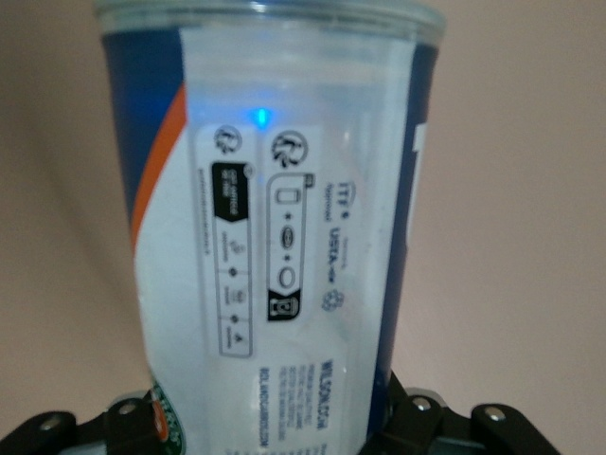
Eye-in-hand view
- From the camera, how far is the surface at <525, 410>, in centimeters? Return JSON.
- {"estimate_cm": 23.2}
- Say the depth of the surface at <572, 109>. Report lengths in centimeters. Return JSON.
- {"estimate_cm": 21.1}
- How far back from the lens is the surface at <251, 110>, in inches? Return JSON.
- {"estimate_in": 2.6}
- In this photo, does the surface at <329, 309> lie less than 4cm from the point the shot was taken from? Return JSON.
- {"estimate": false}
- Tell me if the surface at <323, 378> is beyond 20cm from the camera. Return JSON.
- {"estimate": false}
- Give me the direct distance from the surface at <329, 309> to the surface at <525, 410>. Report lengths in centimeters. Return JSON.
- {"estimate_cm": 22.5}
